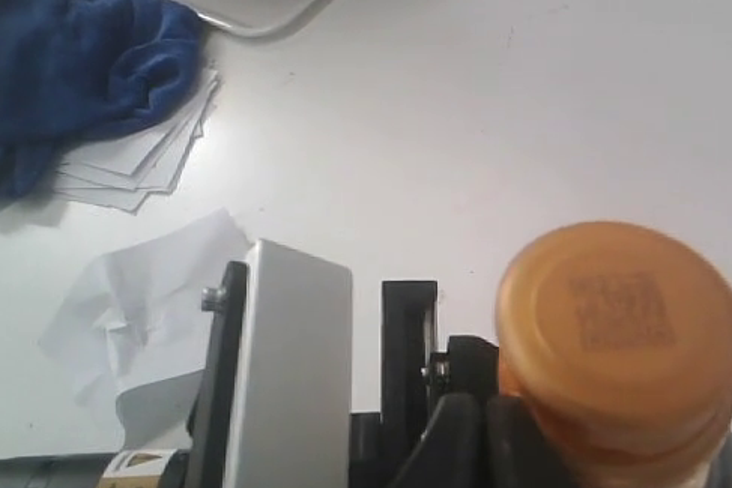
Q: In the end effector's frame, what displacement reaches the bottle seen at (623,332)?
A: 24 mm right, then 20 mm up, then 3 mm forward
